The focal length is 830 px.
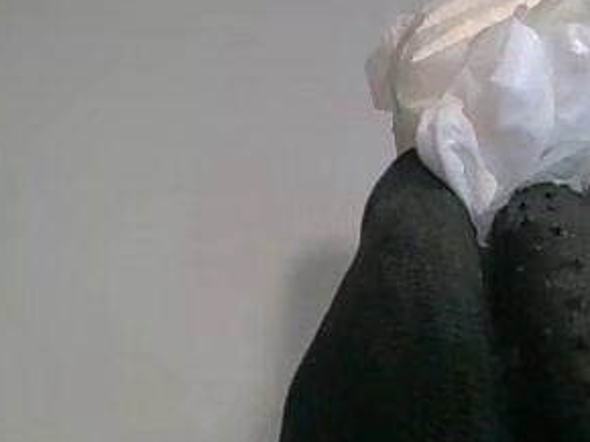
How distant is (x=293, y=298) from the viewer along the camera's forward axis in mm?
226

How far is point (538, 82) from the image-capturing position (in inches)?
3.52

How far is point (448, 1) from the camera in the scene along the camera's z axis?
11.1 cm

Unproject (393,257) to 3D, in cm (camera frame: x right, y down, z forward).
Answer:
(0.8, 0.3, 7.0)

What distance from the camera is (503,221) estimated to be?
3.18 inches

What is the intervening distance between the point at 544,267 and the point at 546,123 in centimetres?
2.4

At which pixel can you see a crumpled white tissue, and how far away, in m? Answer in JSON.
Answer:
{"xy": [550, 72], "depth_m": 0.091}

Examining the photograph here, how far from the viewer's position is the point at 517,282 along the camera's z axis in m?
0.07

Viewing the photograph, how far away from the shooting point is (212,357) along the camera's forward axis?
210mm

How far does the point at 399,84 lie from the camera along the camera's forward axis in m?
0.10

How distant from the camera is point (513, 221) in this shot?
7.9 centimetres

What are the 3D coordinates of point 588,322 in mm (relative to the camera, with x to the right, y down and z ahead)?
(23, 8, 63)
